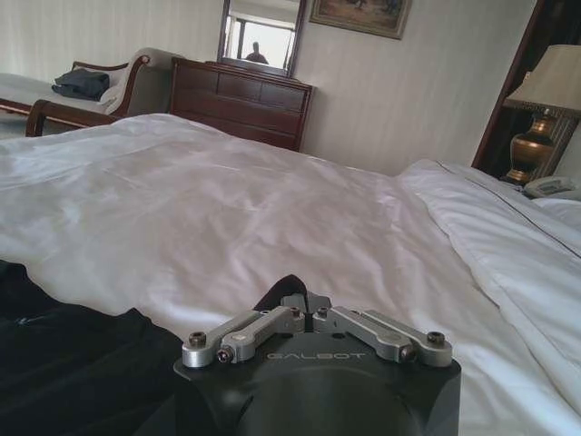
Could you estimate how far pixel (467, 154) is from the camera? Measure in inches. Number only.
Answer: 127.9
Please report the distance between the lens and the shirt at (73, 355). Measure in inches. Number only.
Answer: 13.1
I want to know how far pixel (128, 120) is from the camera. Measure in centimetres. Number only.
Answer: 133.0
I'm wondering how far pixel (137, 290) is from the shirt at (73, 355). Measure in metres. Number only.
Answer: 0.118
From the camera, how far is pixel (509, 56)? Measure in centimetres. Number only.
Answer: 294.3
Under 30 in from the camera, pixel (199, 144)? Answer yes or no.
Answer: no
